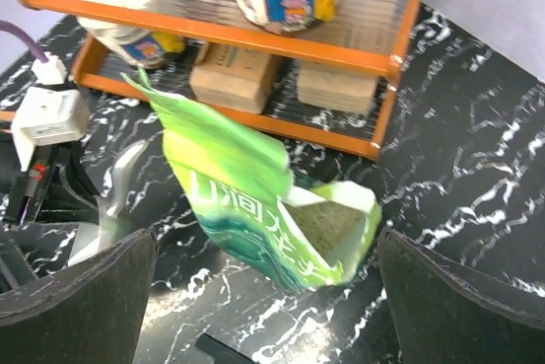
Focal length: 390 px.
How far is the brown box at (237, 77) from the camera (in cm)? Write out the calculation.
Real size ≈ 10.9 cm
Endpoints: (193, 68), (271, 85)
Apparent size = √((271 - 193)² + (85 - 68)²) = 80 px
Depth = focal length · real size / apparent size = 390 · 10.9 / 80 = 53.1 cm
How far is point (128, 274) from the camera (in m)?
0.117
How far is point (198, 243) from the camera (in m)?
0.540
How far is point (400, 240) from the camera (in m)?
0.126
